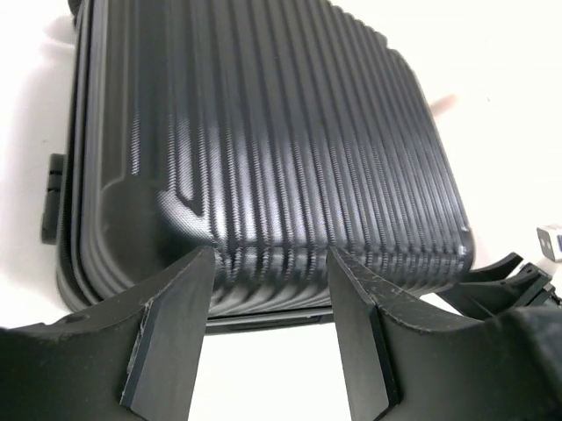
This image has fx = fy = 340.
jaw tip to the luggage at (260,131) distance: 13.7 centimetres
